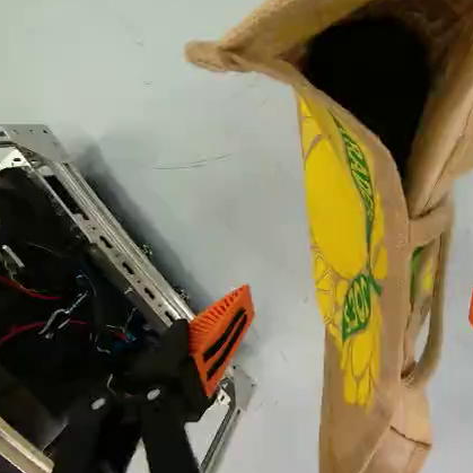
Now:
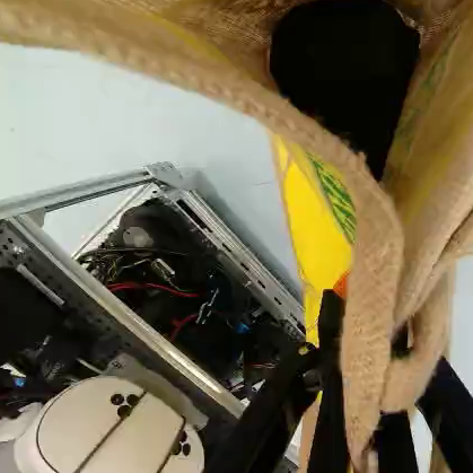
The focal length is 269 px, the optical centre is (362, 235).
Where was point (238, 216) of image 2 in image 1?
[139, 204]
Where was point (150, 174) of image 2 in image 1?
[7, 136]
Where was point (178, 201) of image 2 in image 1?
[47, 176]
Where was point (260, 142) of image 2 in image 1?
[171, 118]
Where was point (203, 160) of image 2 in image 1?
[100, 131]
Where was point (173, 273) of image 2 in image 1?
[21, 266]
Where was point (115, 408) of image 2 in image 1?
out of view
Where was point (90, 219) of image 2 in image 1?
out of view
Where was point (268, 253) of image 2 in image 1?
[172, 254]
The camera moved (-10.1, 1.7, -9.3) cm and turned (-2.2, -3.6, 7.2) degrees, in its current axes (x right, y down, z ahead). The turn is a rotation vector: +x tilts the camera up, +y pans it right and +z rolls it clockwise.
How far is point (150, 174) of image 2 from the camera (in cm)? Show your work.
Match in image 1: (7, 136)
Lens distortion: too large to triangulate
Estimated depth ≈ 44.6 cm
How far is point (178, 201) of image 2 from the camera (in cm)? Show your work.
Match in image 1: (47, 176)
Lens distortion: too large to triangulate
Estimated depth ≈ 49.6 cm
